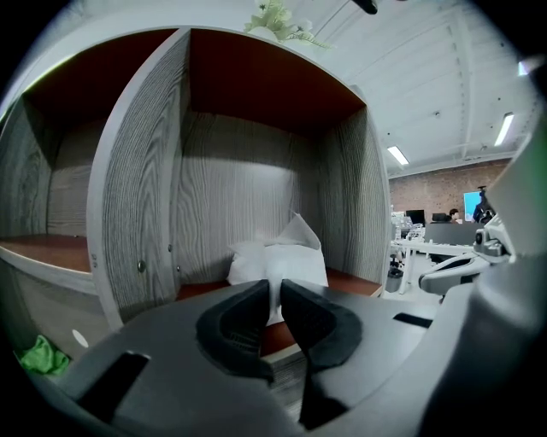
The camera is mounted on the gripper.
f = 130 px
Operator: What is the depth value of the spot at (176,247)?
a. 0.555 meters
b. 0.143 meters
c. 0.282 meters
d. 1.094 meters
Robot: b. 0.143 meters
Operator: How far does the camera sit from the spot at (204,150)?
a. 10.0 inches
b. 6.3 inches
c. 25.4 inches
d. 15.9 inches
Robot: b. 6.3 inches
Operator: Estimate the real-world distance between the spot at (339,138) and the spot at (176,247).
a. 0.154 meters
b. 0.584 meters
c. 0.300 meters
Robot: c. 0.300 meters
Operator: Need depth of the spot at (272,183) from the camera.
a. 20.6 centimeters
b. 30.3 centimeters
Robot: a. 20.6 centimeters
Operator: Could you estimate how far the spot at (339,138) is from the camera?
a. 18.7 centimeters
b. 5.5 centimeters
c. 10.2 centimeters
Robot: a. 18.7 centimeters
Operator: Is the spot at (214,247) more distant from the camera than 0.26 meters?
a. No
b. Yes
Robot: a. No
